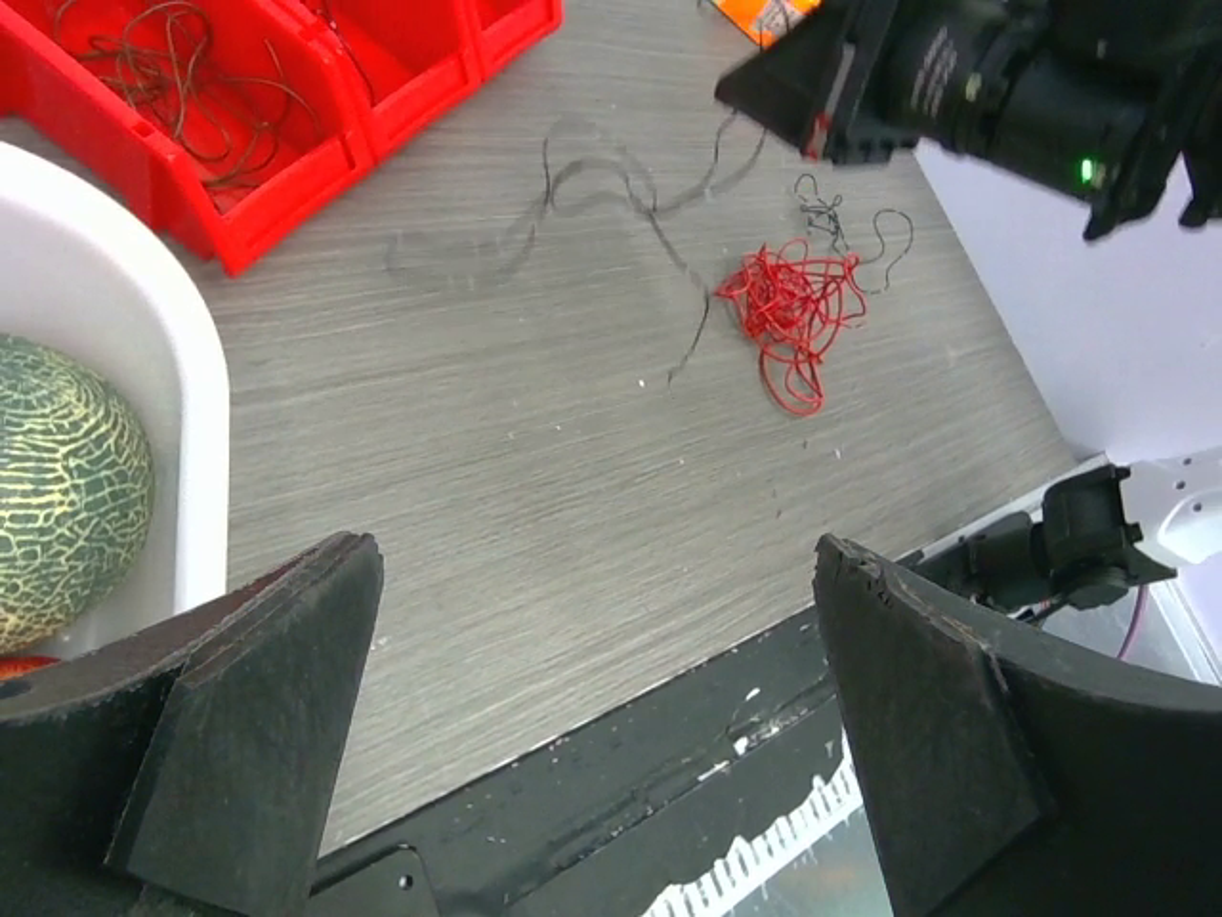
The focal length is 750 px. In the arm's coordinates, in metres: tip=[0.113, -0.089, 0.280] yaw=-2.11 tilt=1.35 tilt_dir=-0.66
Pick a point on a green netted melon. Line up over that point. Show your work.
Green netted melon: at (73, 444)
Where the gripper would land: (341, 706)
Error right in the picture: about -0.118 m
Error up in the picture: about 0.065 m
Picture right, in the arm's axes = (cos(yaw), sin(yaw)) = (cos(-2.11), sin(-2.11)) = (-0.513, -0.858)
Picture up, in the arm's axes = (-sin(yaw), cos(yaw)) = (0.858, -0.513)
Move = error right * picture right + error up * picture up = -0.118 * (-0.513, -0.858) + 0.065 * (0.858, -0.513) = (0.116, 0.068) m
New position = tip + move = (0.113, -0.089) + (0.116, 0.068) = (0.229, -0.021) m
Distance to move = sqrt(0.116^2 + 0.068^2) = 0.134 m
Lined up already (within 0.02 m)? 0.134 >= 0.02, so no
